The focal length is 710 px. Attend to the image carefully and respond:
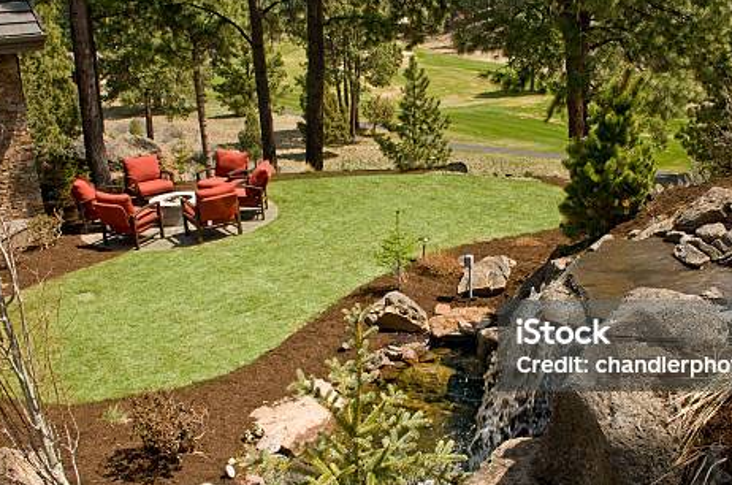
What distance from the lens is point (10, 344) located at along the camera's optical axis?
3507 millimetres

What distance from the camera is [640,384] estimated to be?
14.6ft

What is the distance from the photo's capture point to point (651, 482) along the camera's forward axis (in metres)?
4.14

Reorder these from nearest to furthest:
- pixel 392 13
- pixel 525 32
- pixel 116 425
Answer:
1. pixel 116 425
2. pixel 525 32
3. pixel 392 13

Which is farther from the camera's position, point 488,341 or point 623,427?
point 488,341

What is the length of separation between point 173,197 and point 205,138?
60.7ft

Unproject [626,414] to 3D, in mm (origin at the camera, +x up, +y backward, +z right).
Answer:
(-1054, -4279, 1597)

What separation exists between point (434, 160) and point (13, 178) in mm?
15707

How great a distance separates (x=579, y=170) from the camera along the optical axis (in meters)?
9.36

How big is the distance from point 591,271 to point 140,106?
54.2m

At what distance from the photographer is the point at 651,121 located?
14.3 metres

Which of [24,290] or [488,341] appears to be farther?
[24,290]

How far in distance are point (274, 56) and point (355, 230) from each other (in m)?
26.0

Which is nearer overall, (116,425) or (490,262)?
(116,425)

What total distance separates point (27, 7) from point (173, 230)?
186 inches

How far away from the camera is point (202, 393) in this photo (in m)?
8.07

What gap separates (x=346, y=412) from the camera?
380cm

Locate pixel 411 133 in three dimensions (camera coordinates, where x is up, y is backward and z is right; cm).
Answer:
(419, -2737, 175)

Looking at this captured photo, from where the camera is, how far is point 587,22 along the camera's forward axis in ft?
48.9

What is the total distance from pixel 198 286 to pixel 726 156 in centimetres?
811

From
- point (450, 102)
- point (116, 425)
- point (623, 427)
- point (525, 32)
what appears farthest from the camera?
point (450, 102)

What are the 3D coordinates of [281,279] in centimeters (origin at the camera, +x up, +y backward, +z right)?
(-57, -1106, -130)

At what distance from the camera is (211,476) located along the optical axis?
6.72 m
